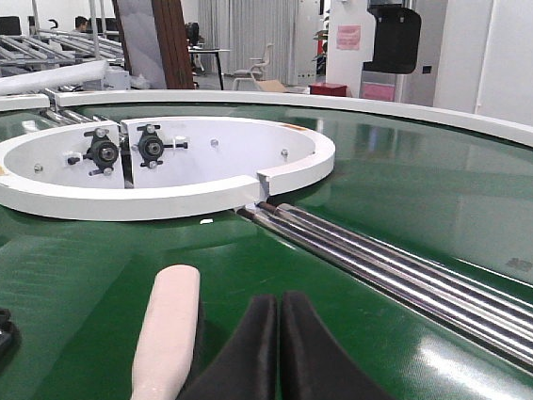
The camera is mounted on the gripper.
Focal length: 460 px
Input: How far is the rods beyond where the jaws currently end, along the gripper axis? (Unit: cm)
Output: 34.4 centimeters
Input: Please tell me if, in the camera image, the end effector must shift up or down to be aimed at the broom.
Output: down
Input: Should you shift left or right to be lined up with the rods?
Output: right
